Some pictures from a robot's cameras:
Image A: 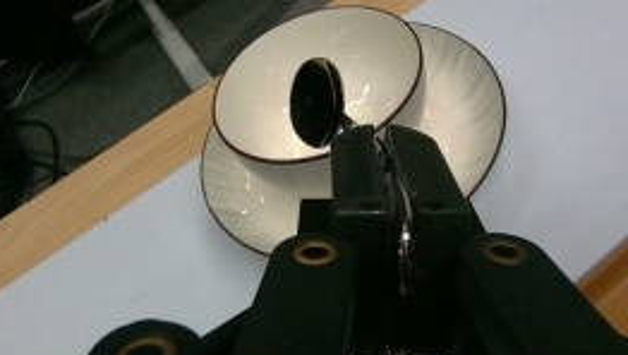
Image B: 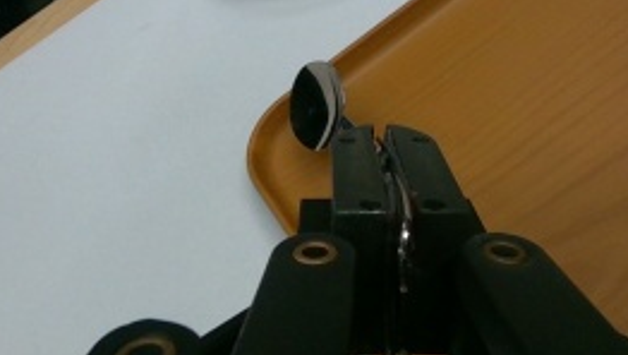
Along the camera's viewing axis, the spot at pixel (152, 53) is 13.4 inches out.
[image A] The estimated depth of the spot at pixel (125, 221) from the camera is 14.1 inches.
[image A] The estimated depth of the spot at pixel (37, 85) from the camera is 72.4 inches.
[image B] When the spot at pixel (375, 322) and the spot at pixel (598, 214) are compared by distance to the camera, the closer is the spot at pixel (375, 322).
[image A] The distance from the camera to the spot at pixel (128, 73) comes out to 67.1 inches.
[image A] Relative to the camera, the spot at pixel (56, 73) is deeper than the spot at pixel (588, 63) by 60.5 inches.
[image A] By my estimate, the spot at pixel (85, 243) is 14.1 inches from the camera.
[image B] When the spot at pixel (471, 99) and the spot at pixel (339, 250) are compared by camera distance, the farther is the spot at pixel (471, 99).
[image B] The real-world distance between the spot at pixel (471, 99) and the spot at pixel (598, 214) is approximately 2.8 inches.
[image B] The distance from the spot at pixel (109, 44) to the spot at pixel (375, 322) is 13.5 inches.
